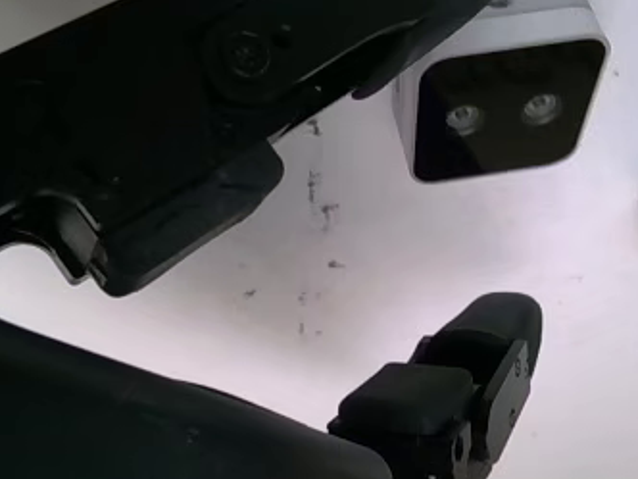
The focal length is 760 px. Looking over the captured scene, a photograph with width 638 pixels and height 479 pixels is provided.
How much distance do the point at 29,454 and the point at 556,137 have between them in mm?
148

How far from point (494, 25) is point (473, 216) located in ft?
0.308

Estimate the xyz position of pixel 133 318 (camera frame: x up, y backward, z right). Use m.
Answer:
(-0.028, -0.264, -0.064)

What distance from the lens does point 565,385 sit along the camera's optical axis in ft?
1.231

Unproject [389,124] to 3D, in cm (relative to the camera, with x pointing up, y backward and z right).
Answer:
(3.0, -19.9, 1.8)

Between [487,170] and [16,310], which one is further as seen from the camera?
[16,310]

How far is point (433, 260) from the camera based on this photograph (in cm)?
25.8

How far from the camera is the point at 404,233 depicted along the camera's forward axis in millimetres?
243

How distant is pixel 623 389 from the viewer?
39.2 centimetres

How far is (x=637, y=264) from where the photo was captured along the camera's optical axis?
27.9cm

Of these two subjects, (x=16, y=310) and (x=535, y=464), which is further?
(x=535, y=464)

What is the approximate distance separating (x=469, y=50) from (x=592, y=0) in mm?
44

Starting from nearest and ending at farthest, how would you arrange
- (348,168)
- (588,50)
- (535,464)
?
1. (588,50)
2. (348,168)
3. (535,464)

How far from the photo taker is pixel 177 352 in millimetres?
289

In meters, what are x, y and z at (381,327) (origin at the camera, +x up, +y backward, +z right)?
(-0.035, -0.294, 0.024)

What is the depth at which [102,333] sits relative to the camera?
26.9cm

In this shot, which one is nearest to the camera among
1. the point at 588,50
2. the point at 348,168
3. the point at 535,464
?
the point at 588,50

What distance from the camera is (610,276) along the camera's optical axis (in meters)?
0.284

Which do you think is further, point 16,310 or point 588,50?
point 16,310

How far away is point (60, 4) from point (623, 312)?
0.250m

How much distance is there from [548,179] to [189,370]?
6.23 inches

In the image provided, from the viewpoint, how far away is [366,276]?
26.0cm

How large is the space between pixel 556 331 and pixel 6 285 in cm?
21.7
